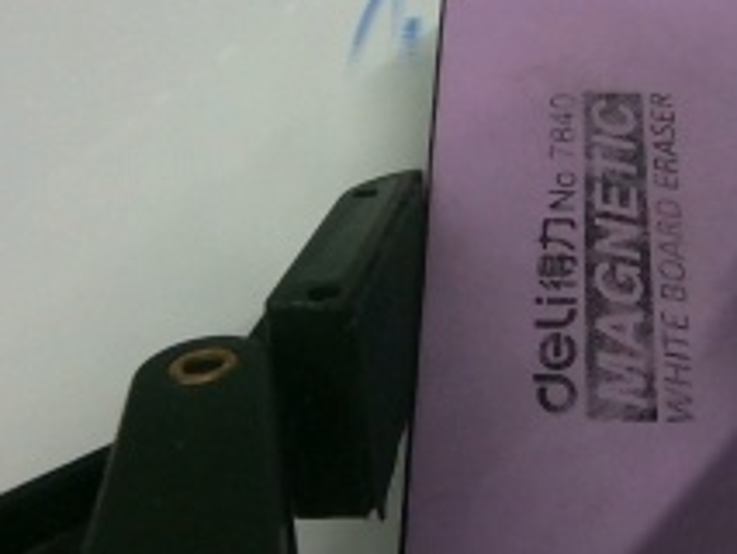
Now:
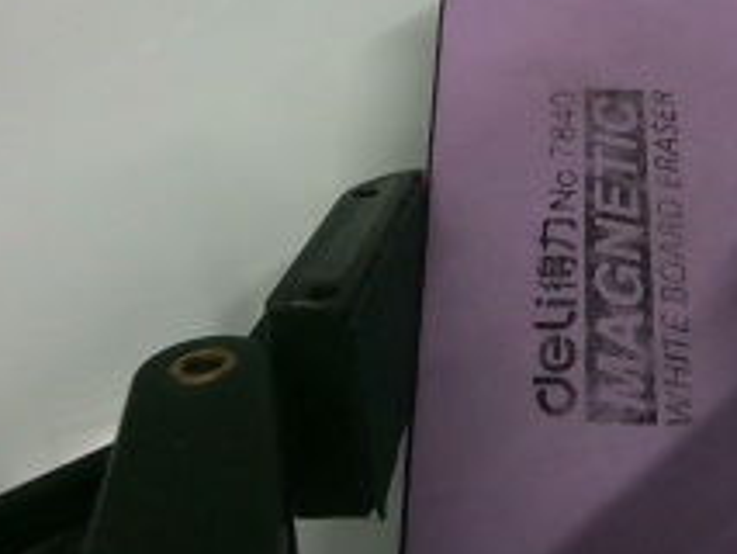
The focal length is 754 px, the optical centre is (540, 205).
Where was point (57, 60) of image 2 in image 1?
out of view
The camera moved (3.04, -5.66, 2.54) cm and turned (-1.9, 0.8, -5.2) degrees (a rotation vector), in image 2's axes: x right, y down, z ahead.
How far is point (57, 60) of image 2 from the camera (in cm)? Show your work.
In image 1: out of view, so can't triangulate
Estimated depth: about 14.3 cm
